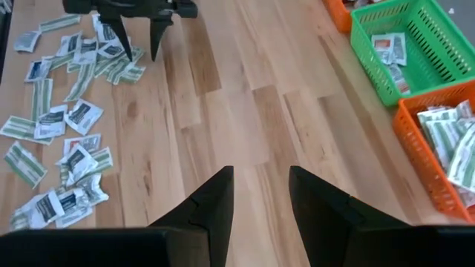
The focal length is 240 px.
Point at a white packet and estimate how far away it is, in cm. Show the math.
Pixel: (82, 118)
Opposite edges: (73, 128), (92, 104)
Size in pixels = sqrt((92 - 73)^2 + (128 - 104)^2) = 31 px
True size: about 4.9 cm
Distance from the camera = focal length * true size / size in pixels = 240 * 4.9 / 31 = 37.9 cm
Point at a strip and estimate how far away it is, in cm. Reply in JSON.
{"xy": [24, 163], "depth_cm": 37.7}
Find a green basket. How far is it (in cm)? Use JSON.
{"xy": [439, 67], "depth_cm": 33.9}
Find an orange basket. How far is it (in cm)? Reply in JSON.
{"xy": [447, 96], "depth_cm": 30.3}
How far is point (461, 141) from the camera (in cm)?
27.2
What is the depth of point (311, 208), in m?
0.079
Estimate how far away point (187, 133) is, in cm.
36.7
